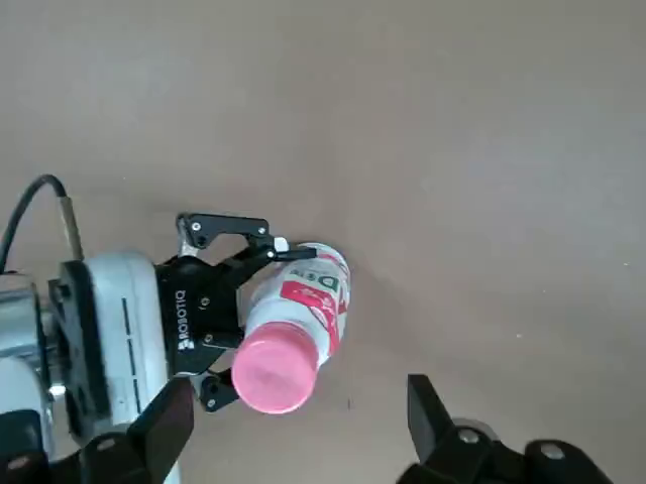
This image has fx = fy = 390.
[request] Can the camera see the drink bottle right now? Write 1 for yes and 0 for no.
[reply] 1
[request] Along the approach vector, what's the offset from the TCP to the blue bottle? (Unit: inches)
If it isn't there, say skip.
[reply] skip
